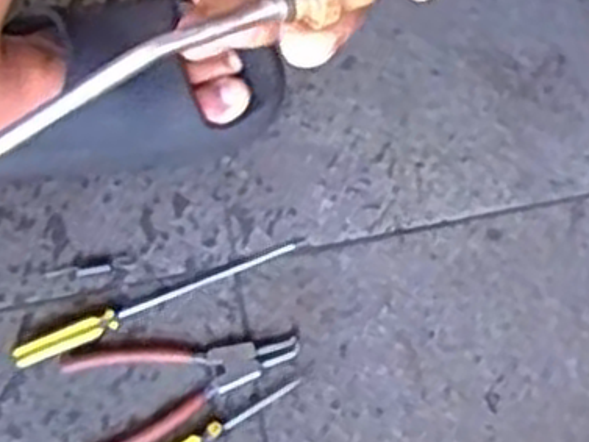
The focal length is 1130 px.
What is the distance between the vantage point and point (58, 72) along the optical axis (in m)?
0.683

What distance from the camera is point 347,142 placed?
28.89 inches

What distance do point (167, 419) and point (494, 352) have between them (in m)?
0.197

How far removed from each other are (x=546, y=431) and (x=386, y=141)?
8.24 inches

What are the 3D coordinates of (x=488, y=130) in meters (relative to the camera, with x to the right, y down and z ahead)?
(0.126, -0.059, 0.730)

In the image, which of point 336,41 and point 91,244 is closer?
point 336,41

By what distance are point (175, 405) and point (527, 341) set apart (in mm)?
212

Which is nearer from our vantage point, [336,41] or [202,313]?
[336,41]

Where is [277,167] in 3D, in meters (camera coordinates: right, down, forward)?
(-0.011, -0.034, 0.728)

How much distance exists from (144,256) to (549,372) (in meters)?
0.258

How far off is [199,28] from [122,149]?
428 millimetres

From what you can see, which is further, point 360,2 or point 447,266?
point 447,266

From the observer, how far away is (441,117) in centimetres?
73.6

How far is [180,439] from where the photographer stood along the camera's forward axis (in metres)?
0.663

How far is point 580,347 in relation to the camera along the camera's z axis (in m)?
0.671

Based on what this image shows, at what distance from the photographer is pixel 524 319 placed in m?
0.681

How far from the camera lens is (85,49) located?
2.267 ft

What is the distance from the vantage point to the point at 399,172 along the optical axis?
0.723m

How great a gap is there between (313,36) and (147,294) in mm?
412

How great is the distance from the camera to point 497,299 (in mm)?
687

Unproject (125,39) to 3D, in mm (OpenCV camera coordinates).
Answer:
(-104, -112, 702)
